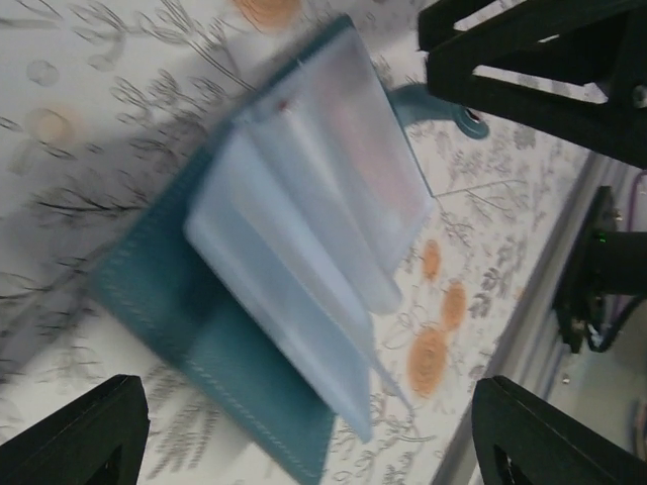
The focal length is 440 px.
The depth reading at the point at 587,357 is 47.0 centimetres.
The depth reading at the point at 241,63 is 15.2 centimetres.
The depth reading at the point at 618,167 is 56.0 centimetres.
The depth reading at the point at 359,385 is 14.5 centimetres.
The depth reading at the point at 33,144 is 10.6 centimetres.
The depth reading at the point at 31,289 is 10.6 centimetres.
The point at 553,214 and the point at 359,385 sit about 32.6 centimetres from each other.
